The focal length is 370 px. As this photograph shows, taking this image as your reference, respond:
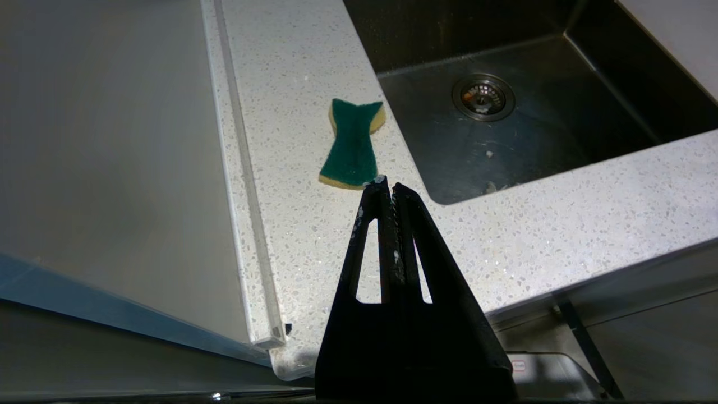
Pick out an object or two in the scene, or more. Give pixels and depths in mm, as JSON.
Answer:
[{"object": "green-and-yellow sponge", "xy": [354, 145], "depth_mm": 357}]

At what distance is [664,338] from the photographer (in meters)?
0.786

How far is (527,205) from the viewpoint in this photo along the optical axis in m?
0.326

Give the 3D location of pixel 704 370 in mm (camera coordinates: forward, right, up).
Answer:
(726, 703, -329)

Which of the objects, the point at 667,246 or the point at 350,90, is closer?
the point at 667,246

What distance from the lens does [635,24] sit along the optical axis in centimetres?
47.1

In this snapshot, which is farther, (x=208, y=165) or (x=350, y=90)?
(x=350, y=90)

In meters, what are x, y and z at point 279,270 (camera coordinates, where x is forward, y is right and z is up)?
(0.308, -0.066, -0.054)

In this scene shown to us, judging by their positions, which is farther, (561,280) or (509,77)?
(509,77)

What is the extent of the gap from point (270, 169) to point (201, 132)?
0.091 metres

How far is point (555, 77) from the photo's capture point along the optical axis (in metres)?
0.688

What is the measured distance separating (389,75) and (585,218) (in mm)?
477

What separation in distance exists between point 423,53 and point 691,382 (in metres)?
0.854

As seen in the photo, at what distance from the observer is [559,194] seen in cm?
33.3

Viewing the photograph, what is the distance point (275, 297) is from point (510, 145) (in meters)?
0.500

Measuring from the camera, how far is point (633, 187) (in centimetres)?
33.5

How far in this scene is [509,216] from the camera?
0.321 m

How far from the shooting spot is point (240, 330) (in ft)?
0.798
